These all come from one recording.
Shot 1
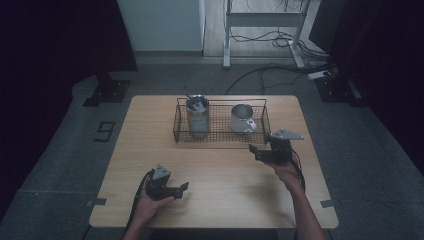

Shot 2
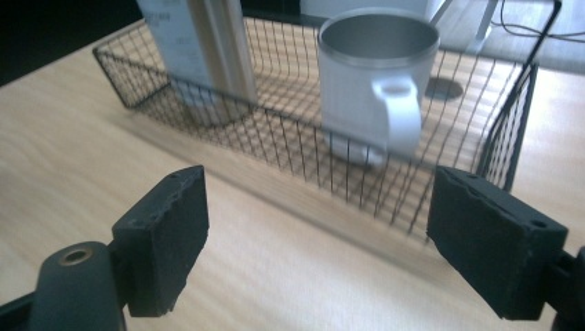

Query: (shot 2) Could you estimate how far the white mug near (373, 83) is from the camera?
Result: It's 8 inches away.
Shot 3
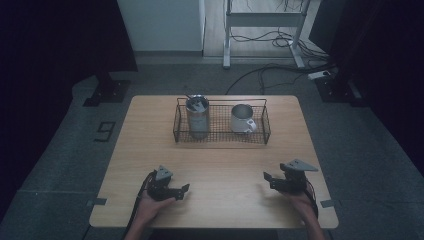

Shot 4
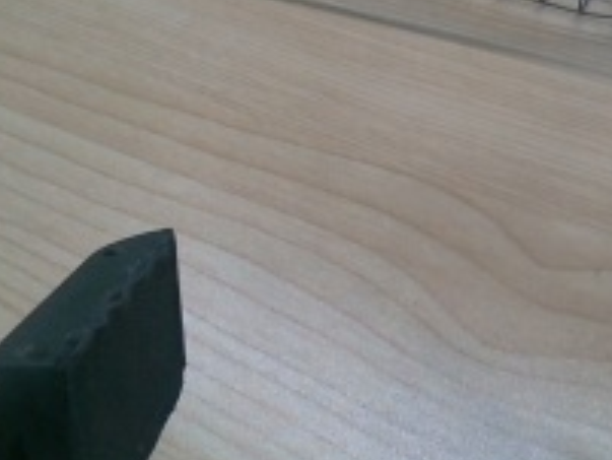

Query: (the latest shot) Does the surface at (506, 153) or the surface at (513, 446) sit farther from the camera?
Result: The farther one is the surface at (506, 153).
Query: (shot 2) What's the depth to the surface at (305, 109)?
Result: Somewhere near 13 inches.
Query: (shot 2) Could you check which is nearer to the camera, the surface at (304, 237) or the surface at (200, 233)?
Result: That would be the surface at (200, 233).
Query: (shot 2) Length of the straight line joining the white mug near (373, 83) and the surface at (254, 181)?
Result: About 5 inches apart.
